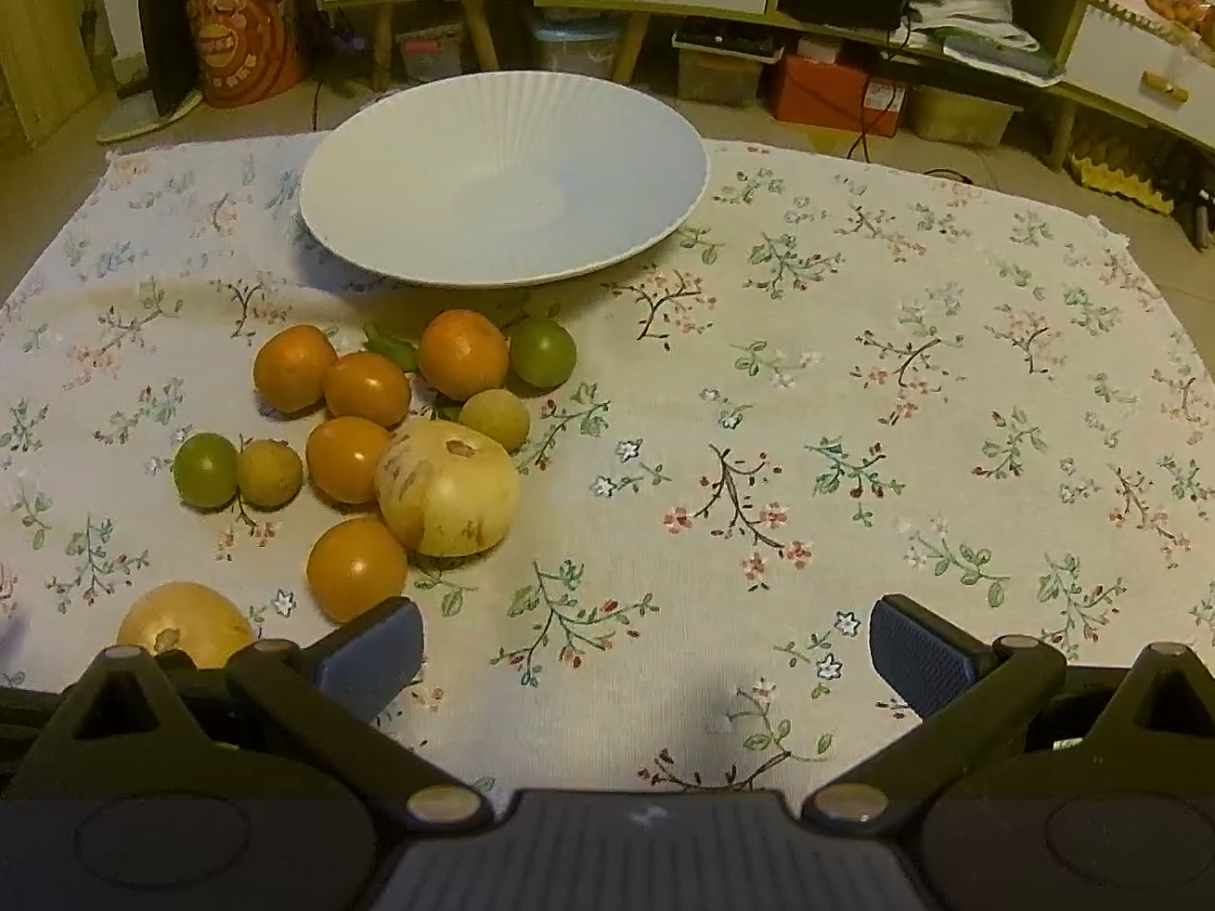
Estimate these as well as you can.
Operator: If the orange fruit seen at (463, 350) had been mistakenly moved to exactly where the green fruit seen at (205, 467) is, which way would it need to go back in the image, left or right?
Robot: right
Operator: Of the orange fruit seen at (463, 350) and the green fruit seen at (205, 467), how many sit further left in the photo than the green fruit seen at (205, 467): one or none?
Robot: none
